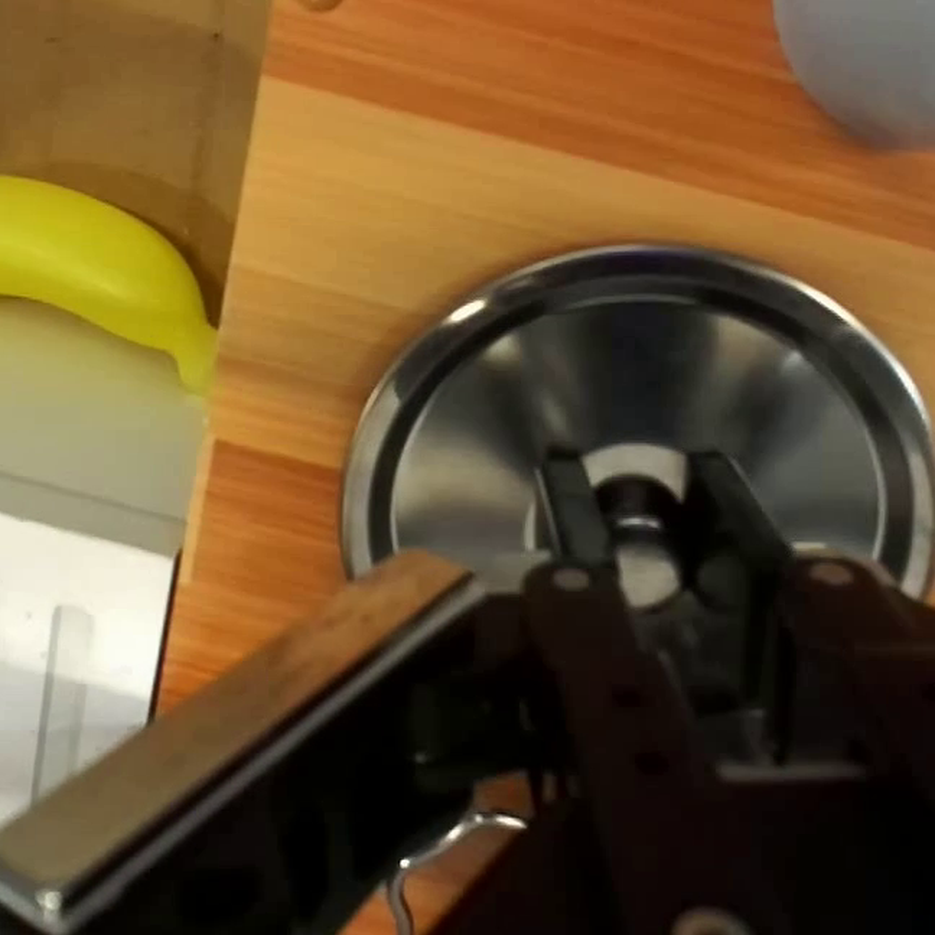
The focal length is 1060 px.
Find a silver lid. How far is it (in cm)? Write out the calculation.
Position in the image: (637, 355)
Opposite edges: (367, 405), (927, 424)
Apparent size = sqrt((927 - 367)**2 + (424 - 405)**2) = 560 px
Actual size ~ 8.8 cm
Depth = focal length * actual size / apparent size = 1060 * 8.8 / 560 = 16.7 cm
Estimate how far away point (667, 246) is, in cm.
16.1
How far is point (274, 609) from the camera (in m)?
0.194
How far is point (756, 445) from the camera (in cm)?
17.1
